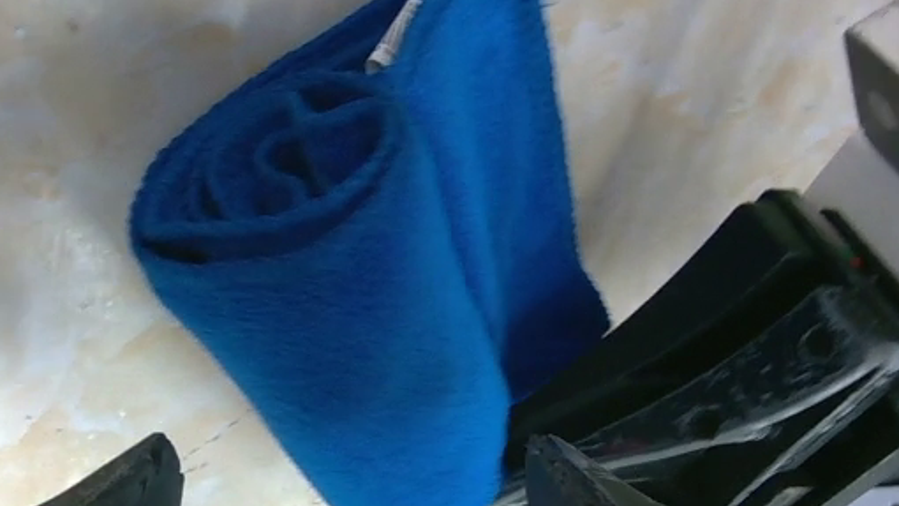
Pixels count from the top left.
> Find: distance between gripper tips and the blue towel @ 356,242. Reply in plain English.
It measures 4.1cm.
